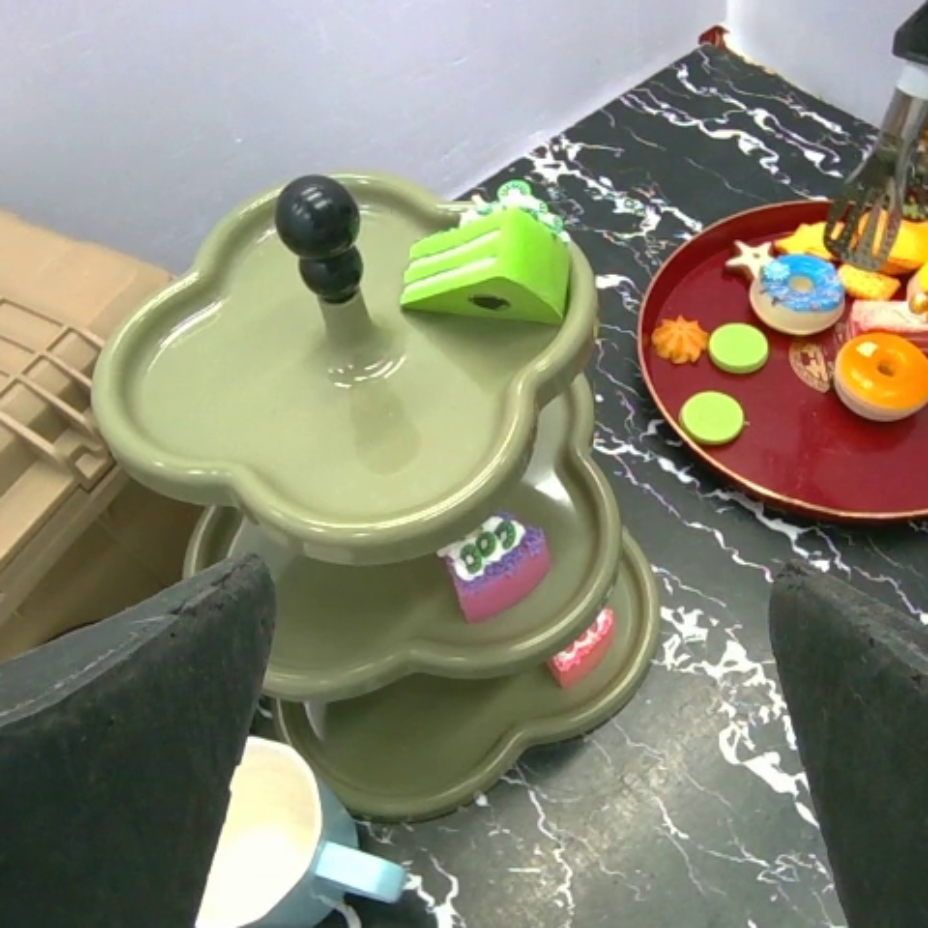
If I jog the gripper right, will it be heading away from the light-blue mug? Answer yes or no.
Yes
In which horizontal direction in the image should the gripper be moved to line up with the olive-green three-tier stand at (362,424)?
left
The light-blue mug remains still. In the picture, must the olive-green three-tier stand at (362,424) travel down or up to get to it?
down
